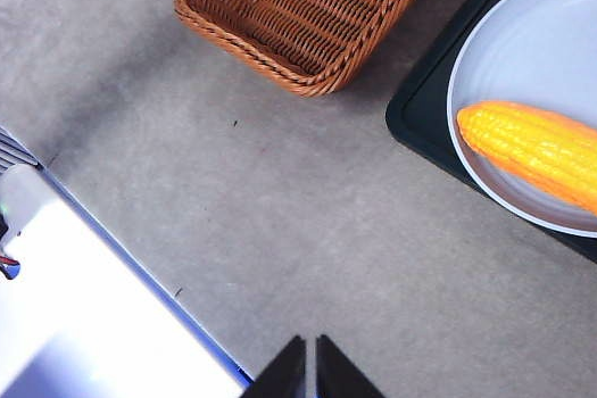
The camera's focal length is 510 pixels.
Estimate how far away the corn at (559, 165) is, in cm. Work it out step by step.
Actual size ≈ 4.6 cm
Edge pixels: (547, 192), (580, 122)
Size in pixels = √((580 - 547)² + (192 - 122)²) = 77 px
Distance from the camera = focal length · actual size / size in pixels = 510 · 4.6 / 77 = 30.5 cm
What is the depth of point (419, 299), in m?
0.36
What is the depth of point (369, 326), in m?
0.37
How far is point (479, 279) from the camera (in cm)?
34.9
